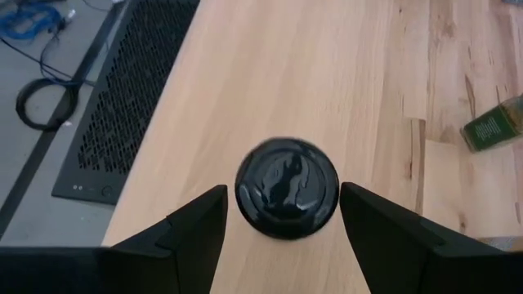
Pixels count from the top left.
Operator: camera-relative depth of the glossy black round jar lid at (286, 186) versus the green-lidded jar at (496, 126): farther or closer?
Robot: Closer
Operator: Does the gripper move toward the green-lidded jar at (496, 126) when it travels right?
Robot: Yes
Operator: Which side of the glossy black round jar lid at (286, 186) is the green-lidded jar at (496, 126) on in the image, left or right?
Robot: Right
